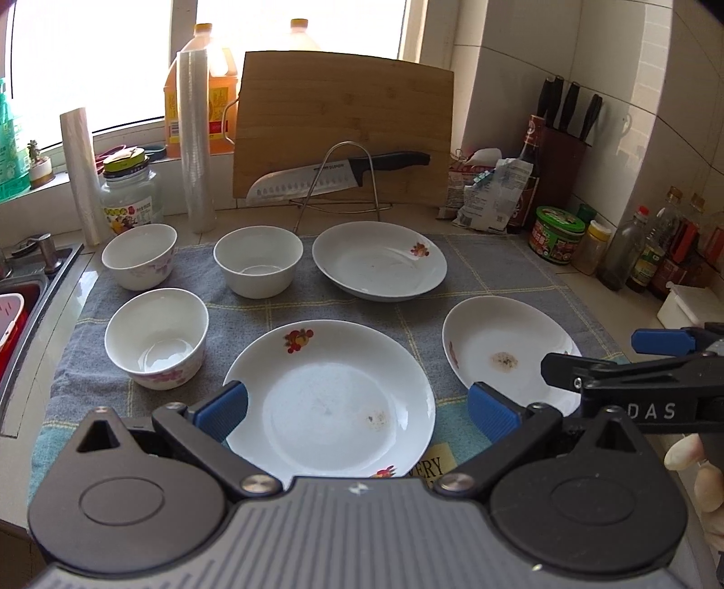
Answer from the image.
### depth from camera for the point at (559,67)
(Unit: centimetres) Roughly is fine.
I'd estimate 50 cm.

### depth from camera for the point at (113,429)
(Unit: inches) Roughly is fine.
The depth is 3 in.

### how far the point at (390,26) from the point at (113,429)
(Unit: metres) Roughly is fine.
I'd say 0.81 m.

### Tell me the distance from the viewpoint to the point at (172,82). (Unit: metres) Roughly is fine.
About 0.41 m.

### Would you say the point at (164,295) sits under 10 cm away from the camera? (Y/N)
N

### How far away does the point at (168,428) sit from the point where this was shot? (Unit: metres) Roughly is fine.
About 0.08 m.

